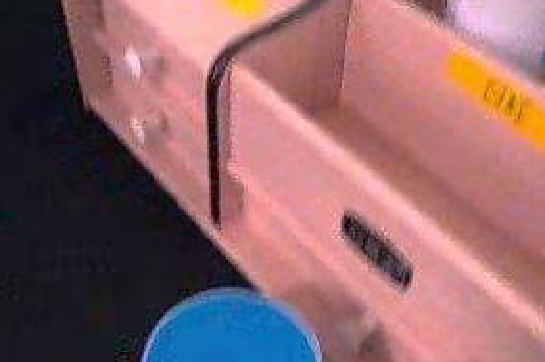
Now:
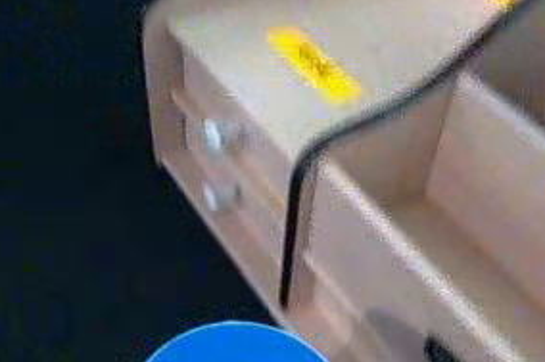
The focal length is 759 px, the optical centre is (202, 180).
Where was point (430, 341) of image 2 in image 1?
[346, 218]
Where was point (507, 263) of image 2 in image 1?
[417, 153]
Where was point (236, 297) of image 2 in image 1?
[174, 226]
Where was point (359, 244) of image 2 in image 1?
[276, 140]
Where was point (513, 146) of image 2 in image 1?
[410, 37]
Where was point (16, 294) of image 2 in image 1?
out of view
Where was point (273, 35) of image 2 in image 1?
out of view
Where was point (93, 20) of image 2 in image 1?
out of view
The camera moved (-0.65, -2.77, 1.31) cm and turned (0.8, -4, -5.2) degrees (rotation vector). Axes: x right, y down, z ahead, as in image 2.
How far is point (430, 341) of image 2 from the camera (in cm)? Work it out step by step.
Same point in image 1: (346, 218)
Lens distortion: small
Corrected for the turn = (346, 218) rotated by (-0.8, 4, 5.2) degrees = (397, 245)
Disparity in y = 245 - 341 = -96 px
Pixels from centre = 245 - 180 = 65 px
Depth = (focal length * move down - pixels from centre * move ahead) / disparity = (759 * (-2.77) - 65 * 1.31) / (-96) = (-2102.43 - 85.15) / (-96) = -2187.58 / (-96) = 22.8 cm
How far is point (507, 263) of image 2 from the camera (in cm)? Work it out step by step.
Same point in image 1: (417, 153)
Lens distortion: small
Corrected for the turn = (417, 153) rotated by (-0.8, 4, 5.2) degrees = (476, 186)
Disparity in y = 186 - 263 = -77 px
Pixels from centre = 186 - 180 = 6 px
Depth = (focal length * move down - pixels from centre * move ahead) / disparity = (759 * (-2.77) - 6 * 1.31) / (-77) = (-2102.43 - 7.86) / (-77) = -2110.29 / (-77) = 27.4 cm
